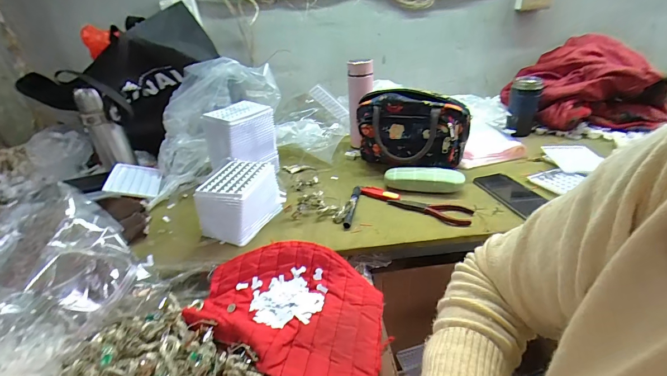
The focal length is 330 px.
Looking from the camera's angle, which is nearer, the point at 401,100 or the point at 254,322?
the point at 254,322

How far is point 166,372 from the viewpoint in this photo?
1.247 feet

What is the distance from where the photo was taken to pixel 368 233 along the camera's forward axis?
57.3cm

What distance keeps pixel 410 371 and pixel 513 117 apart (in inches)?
31.62

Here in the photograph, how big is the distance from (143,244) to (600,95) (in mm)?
1164

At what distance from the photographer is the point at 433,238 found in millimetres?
544

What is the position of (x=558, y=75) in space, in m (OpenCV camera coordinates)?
(0.662, -0.329, 0.963)

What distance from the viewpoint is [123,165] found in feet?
2.470

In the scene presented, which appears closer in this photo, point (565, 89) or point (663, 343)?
point (663, 343)

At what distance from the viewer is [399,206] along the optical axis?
630mm

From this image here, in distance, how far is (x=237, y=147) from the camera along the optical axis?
726mm

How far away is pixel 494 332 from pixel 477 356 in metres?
0.036

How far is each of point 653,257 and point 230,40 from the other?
1.080 m

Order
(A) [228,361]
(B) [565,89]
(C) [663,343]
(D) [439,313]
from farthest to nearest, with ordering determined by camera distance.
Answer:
(B) [565,89] → (A) [228,361] → (D) [439,313] → (C) [663,343]

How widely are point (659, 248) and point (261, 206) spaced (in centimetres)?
50.7

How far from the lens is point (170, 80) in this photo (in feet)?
2.814

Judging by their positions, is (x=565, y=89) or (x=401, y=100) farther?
(x=565, y=89)

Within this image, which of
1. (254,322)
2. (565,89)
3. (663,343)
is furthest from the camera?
(565,89)

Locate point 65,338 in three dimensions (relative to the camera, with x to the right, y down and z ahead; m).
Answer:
(-0.346, 0.194, 0.424)

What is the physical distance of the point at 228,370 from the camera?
0.391 metres

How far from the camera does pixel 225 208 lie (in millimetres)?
548

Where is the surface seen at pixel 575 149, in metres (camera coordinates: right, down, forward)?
(0.578, -0.093, 0.782)

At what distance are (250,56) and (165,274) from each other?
2.466 ft
